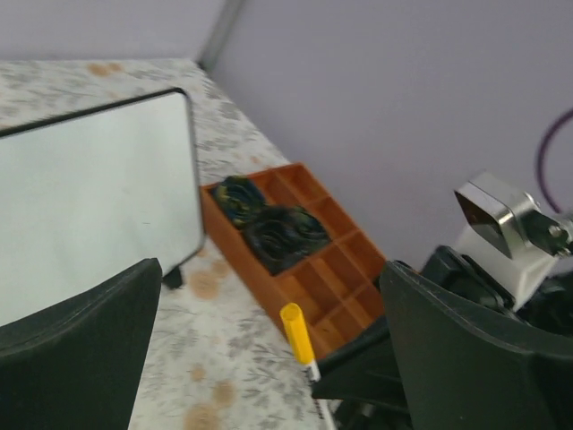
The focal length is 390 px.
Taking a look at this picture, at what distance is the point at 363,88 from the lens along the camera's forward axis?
0.766m

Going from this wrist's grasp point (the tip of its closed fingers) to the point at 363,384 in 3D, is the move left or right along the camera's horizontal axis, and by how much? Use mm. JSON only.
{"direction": "right", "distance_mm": 55}

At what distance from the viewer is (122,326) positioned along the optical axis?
0.356 ft

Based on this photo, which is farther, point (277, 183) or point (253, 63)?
point (253, 63)

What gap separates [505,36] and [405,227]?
381mm

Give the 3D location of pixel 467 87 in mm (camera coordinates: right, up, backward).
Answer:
(314, 221, -672)

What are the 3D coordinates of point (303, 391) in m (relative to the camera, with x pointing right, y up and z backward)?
(0.022, -0.228, -0.495)

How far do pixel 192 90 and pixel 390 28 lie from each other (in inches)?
16.09

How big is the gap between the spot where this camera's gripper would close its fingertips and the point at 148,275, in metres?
0.046

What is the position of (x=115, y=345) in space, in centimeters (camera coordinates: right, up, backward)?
(-4.7, -3.6, -10.3)

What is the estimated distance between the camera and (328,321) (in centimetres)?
57.3

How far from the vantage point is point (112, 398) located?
0.102 m

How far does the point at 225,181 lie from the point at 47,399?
0.511m

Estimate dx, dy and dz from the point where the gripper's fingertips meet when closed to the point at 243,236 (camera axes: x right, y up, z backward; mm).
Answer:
(-54, -11, -389)

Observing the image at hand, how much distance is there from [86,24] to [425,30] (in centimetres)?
58.3

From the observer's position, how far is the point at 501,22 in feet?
2.032

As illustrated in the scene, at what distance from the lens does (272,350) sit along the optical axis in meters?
0.509

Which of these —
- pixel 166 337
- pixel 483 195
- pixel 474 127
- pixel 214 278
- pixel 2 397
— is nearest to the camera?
pixel 2 397

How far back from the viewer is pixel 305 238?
1.924 feet

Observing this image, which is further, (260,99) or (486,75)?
(260,99)

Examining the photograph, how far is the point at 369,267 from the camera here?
0.694 m

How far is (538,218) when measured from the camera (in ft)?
0.690

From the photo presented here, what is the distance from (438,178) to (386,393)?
0.572 metres

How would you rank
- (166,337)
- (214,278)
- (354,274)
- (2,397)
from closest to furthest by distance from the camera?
(2,397) < (166,337) < (214,278) < (354,274)

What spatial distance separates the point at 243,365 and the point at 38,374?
0.432 metres

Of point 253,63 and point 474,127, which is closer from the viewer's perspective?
point 474,127

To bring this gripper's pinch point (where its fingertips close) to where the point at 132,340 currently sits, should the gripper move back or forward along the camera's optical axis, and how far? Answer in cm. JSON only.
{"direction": "back", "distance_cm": 3.2}
